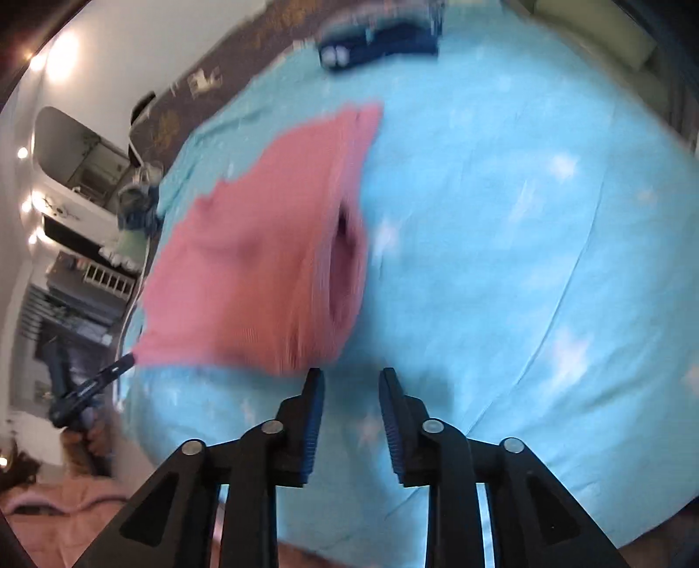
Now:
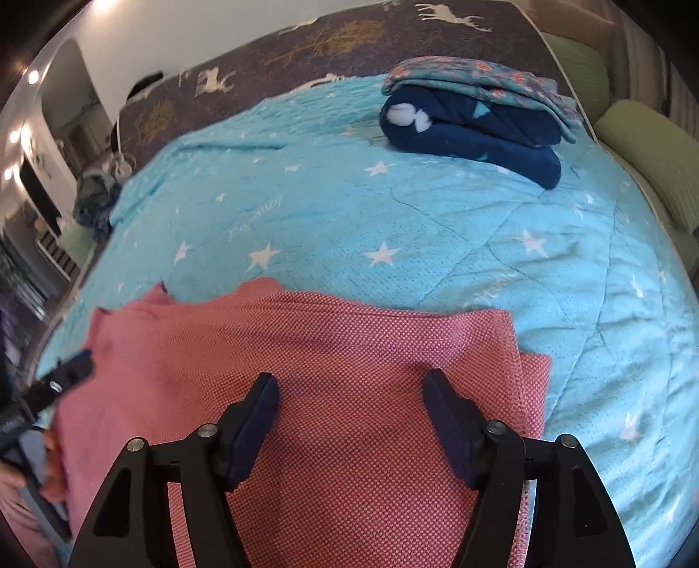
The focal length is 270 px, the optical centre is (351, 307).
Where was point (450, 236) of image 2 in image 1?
[356, 100]
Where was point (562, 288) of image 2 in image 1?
[410, 94]
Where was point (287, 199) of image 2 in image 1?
[284, 122]
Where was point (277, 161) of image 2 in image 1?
[275, 110]
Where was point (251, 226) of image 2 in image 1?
[269, 140]
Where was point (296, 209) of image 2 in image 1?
[289, 123]
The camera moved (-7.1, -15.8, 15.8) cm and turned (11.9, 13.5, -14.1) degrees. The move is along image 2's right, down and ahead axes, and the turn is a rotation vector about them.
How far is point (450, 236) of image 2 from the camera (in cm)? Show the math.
Same point in image 1: (356, 100)
Lens distortion: too large to triangulate
Depth by eye ≈ 16.3 cm
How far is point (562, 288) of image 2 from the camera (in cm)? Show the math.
Same point in image 1: (410, 94)
Lens distortion: too large to triangulate
Depth by eye ≈ 12.6 cm
